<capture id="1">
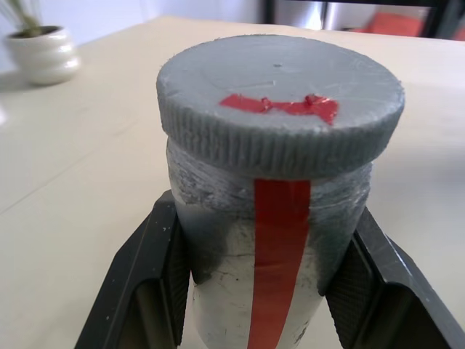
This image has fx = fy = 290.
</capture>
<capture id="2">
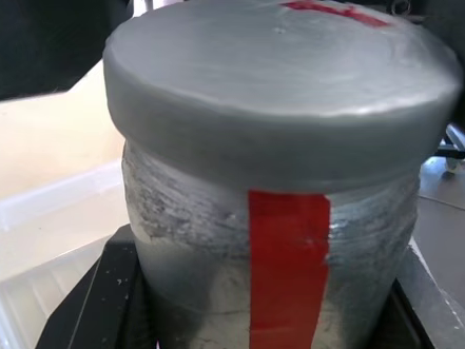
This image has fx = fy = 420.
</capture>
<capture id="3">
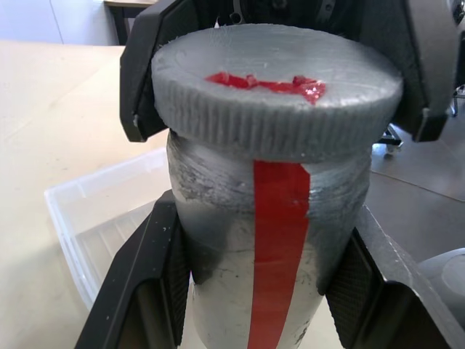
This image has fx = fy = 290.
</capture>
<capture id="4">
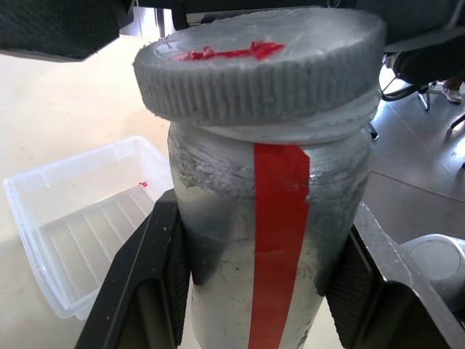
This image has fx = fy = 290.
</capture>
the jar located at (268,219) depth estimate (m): 0.057
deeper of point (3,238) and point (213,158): point (3,238)
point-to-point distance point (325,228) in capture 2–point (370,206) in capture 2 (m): 0.007
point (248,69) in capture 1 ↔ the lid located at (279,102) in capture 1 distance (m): 0.013
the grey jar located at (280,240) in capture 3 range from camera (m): 0.057
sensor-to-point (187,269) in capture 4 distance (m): 0.077
